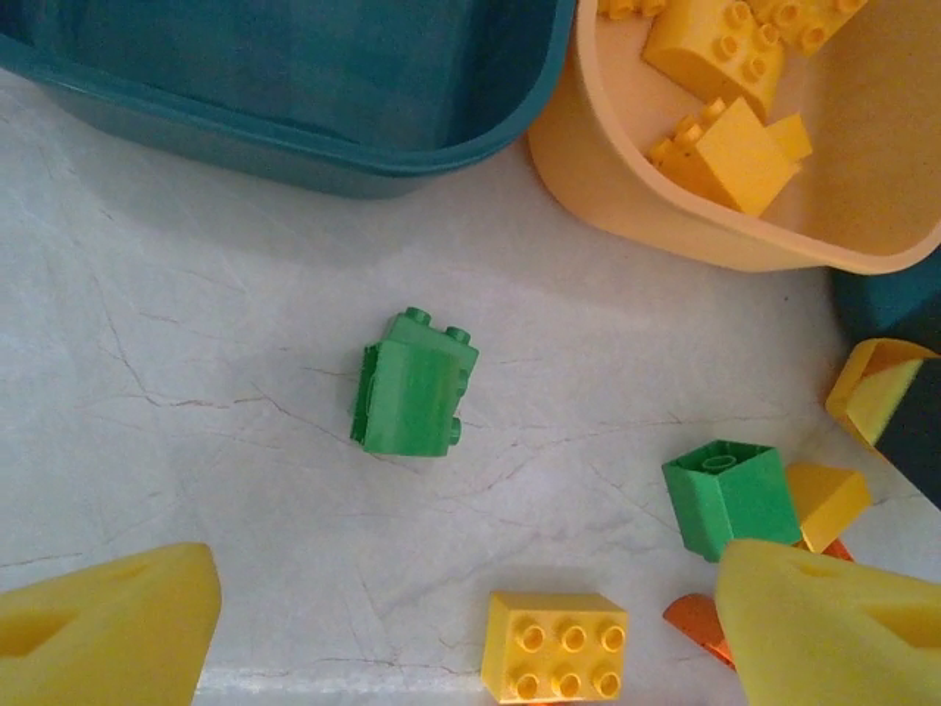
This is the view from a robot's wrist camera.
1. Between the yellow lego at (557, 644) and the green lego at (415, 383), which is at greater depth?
The yellow lego.
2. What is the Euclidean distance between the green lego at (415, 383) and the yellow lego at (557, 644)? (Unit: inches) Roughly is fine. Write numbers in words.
Four inches.
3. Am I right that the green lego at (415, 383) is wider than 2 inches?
Nope.
